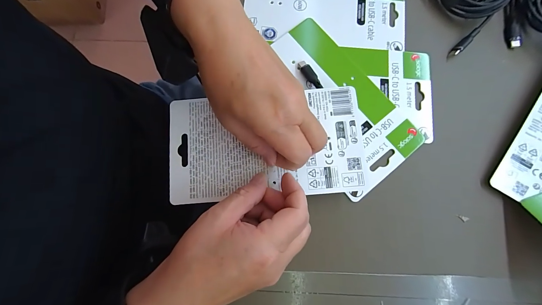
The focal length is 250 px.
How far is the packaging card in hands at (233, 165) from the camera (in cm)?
23.1
